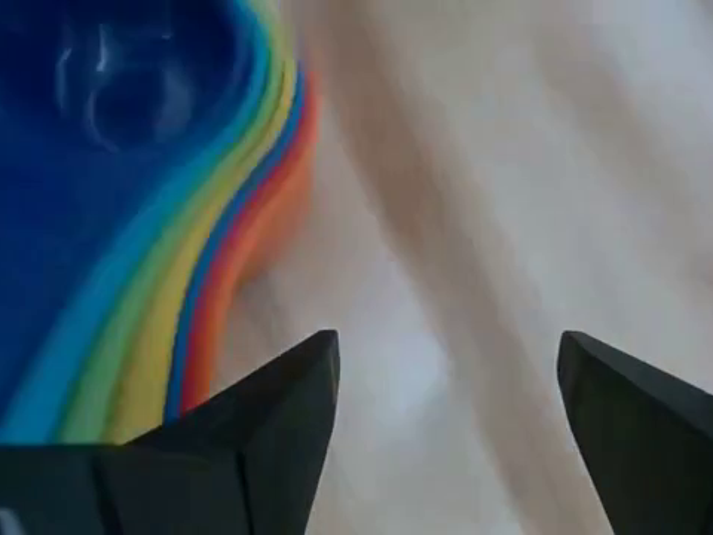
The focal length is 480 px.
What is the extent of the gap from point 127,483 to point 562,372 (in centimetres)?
8.8

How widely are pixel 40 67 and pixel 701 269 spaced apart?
24.6 cm

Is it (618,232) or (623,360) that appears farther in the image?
(618,232)

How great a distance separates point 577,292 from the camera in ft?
0.565

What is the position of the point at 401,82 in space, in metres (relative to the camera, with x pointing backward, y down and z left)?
(-0.188, -0.072, -0.018)

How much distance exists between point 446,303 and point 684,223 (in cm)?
10.7

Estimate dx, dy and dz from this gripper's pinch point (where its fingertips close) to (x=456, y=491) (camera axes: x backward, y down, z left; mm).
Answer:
(-45, 52, -10)

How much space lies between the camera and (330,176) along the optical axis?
176 mm

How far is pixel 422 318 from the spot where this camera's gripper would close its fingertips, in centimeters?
5.8

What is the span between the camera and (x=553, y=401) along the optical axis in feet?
0.529

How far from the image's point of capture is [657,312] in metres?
0.173

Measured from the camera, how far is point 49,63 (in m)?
0.165

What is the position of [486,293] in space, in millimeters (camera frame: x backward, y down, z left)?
(-169, 9, -47)

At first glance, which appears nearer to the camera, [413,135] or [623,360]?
[623,360]

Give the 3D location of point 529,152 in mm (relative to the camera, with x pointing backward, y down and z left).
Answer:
(-185, -45, -69)

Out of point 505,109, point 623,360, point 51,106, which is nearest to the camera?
point 623,360

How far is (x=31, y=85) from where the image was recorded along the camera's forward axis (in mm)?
164

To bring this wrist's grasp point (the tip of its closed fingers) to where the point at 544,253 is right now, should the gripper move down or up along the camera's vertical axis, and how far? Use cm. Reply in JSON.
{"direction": "up", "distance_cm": 2.4}

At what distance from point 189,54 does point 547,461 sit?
0.183 m

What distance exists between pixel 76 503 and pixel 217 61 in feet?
0.530

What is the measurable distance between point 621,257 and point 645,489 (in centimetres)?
12.7

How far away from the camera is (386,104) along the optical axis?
0.185 m

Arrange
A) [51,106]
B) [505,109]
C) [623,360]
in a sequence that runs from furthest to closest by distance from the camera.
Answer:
[505,109]
[51,106]
[623,360]

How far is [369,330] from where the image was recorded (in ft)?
0.534

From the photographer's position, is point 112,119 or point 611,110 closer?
point 112,119

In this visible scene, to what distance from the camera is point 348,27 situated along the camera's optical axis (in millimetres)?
192

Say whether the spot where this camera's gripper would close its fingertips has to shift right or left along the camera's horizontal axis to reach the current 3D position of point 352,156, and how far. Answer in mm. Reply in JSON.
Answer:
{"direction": "left", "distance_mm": 23}
